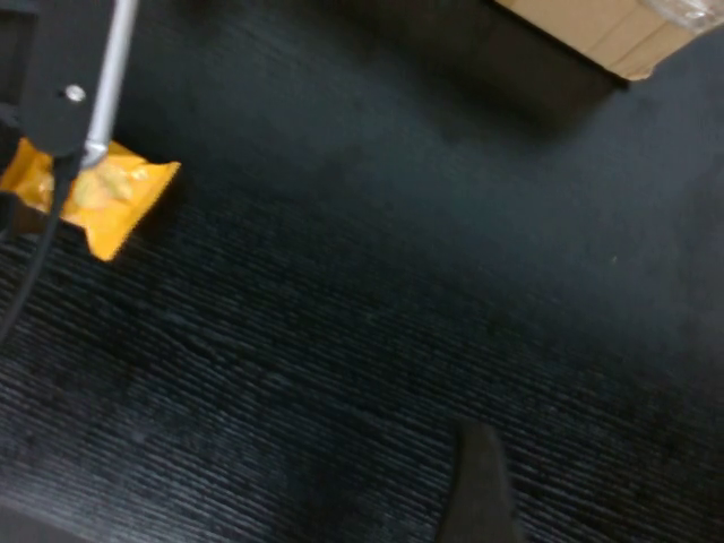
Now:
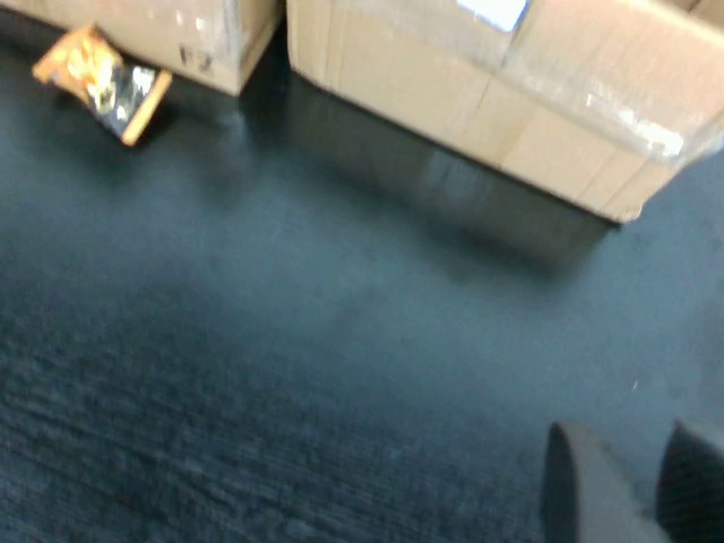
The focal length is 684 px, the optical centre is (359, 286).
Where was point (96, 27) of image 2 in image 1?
out of view
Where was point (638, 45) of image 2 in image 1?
out of view
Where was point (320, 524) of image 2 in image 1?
[296, 375]
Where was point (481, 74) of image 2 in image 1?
out of view
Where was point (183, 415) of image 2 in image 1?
[163, 266]
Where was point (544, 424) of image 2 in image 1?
[519, 294]
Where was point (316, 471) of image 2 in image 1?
[294, 326]
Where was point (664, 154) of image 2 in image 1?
[687, 16]
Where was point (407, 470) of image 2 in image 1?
[382, 328]
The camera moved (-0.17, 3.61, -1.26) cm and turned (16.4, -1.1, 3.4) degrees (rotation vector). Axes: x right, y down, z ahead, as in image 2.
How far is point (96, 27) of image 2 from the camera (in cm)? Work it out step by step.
Match in image 1: out of view, so can't triangulate
Depth ~ 50.5 cm
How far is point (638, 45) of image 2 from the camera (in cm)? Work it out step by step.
Match in image 1: out of view, so can't triangulate
Depth ~ 36.5 cm
